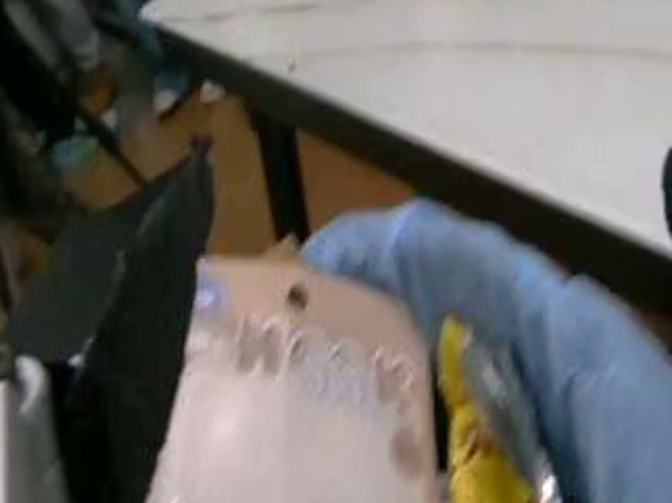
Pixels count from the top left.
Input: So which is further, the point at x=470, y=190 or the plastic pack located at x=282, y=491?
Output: The point at x=470, y=190, by depth.
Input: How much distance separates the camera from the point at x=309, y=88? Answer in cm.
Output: The depth is 45.8 cm.
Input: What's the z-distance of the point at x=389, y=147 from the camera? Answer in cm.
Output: Around 39.1 cm.
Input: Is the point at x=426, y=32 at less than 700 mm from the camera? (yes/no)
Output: Yes.
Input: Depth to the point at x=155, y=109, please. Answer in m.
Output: It's about 2.692 m away.
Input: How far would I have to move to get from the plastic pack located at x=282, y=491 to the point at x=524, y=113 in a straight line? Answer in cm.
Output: Roughly 19.9 cm in a straight line.
